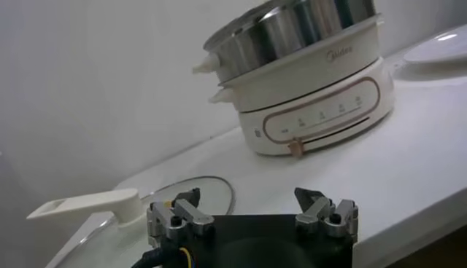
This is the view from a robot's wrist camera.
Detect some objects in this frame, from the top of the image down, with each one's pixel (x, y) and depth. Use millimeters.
1. metal steamer pot: [272, 30], 309 mm
2. white plate: [449, 46], 561 mm
3. white electric cooker: [299, 76], 322 mm
4. glass pot lid: [109, 245], 359 mm

